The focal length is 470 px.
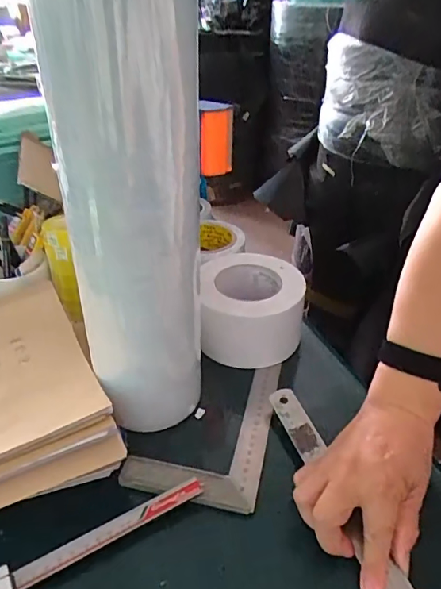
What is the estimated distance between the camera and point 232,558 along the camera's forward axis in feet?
1.26

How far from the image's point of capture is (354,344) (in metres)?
1.32

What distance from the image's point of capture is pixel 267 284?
0.59m

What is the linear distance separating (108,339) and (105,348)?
11mm

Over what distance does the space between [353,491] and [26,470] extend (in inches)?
10.20

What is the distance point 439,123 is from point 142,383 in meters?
0.90

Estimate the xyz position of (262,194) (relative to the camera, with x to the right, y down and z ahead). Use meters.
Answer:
(0.121, -0.286, 1.338)

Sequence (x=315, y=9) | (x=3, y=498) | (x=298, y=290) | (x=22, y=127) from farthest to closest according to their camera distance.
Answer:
(x=315, y=9), (x=22, y=127), (x=298, y=290), (x=3, y=498)

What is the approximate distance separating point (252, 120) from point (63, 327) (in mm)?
1849

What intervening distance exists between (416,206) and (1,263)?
894 millimetres

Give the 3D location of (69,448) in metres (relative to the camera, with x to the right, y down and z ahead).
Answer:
(-0.126, 0.129, 0.393)

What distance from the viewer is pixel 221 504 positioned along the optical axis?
40.1cm

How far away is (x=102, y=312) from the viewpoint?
409mm

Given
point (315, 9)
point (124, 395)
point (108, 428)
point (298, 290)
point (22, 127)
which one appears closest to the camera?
point (108, 428)

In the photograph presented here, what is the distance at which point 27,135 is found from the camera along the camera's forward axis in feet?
2.37

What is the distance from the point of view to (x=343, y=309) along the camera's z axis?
130.0 cm

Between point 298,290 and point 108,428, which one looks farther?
point 298,290

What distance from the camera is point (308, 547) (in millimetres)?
387

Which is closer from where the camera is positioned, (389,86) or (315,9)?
(389,86)

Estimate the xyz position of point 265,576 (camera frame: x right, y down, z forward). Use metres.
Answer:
(0.036, 0.226, 0.375)

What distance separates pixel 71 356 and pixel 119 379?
62 millimetres

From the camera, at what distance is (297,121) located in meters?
2.45

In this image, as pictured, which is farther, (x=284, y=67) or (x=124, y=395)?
(x=284, y=67)
